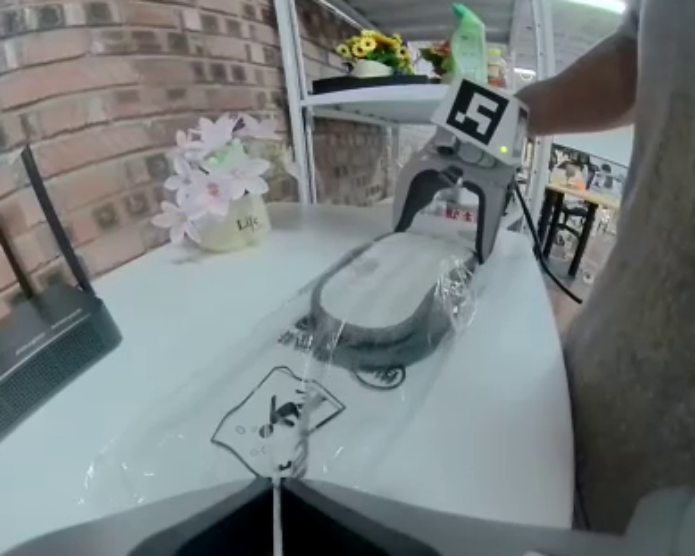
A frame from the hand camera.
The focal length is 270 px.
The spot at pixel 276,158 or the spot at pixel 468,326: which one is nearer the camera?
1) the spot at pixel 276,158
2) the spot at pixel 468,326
2
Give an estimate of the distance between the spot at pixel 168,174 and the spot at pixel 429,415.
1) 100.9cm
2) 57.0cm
2
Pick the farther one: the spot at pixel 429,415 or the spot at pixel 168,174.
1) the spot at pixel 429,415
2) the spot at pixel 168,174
2
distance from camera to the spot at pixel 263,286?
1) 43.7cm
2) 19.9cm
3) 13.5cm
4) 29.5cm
4
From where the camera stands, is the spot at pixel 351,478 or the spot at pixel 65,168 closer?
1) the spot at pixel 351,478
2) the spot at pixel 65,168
1
